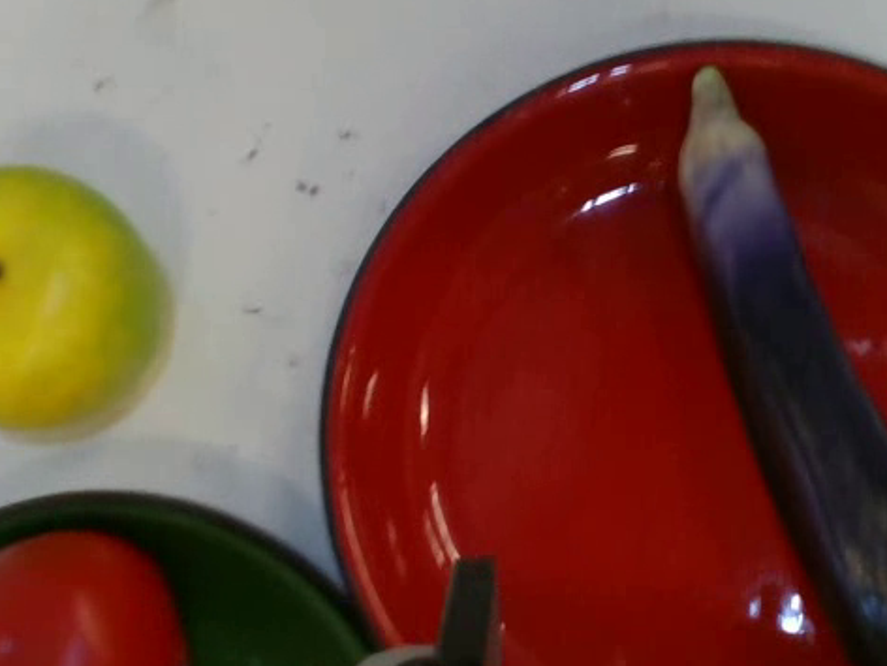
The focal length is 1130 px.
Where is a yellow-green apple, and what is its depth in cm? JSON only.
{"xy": [38, 298], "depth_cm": 34.2}
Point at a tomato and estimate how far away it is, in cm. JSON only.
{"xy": [53, 653], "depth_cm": 32.0}
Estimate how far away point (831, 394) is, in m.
0.336
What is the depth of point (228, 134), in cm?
42.5
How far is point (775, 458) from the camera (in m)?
0.343
